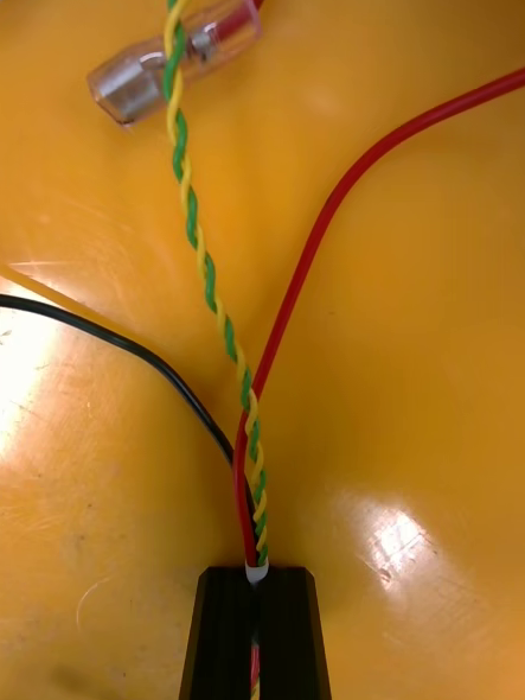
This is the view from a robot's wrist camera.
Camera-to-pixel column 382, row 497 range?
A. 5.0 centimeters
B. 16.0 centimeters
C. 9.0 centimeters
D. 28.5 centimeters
C. 9.0 centimeters
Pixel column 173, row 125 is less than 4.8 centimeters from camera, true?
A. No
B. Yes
A. No
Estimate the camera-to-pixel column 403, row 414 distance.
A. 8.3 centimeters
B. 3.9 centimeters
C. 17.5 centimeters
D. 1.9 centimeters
A. 8.3 centimeters
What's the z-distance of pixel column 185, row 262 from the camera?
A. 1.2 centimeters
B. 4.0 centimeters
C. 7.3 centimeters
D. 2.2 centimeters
C. 7.3 centimeters
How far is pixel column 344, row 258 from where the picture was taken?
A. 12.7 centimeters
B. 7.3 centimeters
B. 7.3 centimeters
